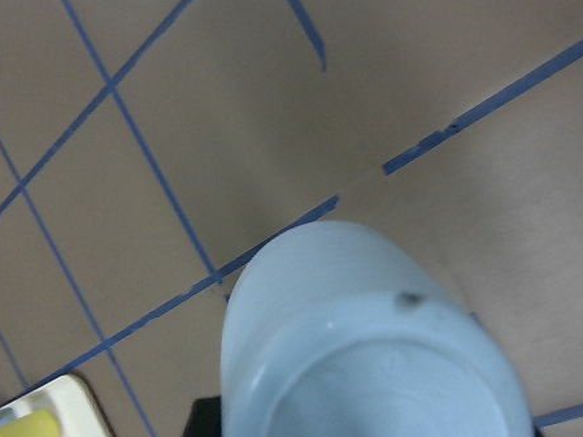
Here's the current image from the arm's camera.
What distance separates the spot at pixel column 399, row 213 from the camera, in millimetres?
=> ~502 millimeters
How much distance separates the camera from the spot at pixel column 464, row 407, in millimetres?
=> ~124 millimeters
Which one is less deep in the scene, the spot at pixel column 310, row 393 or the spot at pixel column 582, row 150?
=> the spot at pixel column 310, row 393
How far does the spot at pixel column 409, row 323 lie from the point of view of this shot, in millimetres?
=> ~123 millimeters
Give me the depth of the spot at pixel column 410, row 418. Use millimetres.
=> ~125 millimeters
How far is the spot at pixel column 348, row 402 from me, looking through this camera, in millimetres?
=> ~125 millimeters
